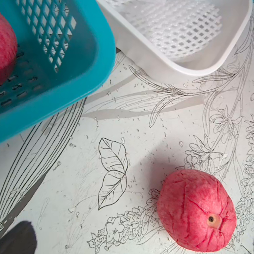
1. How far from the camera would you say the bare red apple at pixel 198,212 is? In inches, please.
7.6 in
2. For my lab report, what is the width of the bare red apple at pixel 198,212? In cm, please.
7.3 cm
